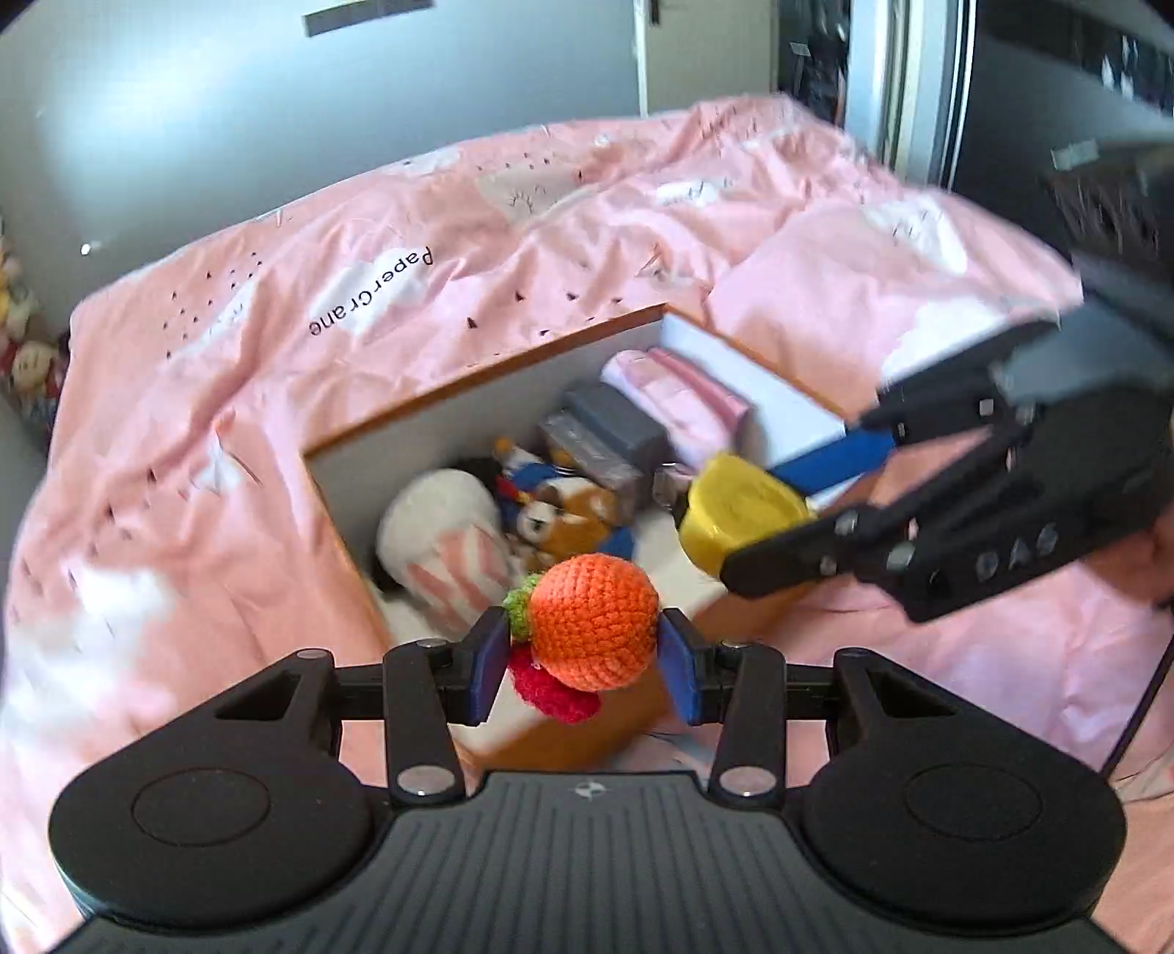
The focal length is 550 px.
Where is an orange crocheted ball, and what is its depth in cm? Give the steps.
Location: (593, 607)
Opposite edges: (593, 554), (593, 691)
Size in the image = 691 − 554 = 137 px
True size ≈ 3.9 cm
Distance from the camera = focal length × true size ÷ size in the image = 550 × 3.9 ÷ 137 = 15.7 cm
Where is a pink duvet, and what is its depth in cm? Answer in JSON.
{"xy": [177, 558], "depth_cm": 34.5}
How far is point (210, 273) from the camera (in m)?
0.718
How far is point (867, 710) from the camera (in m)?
0.071
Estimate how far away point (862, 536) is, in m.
0.131
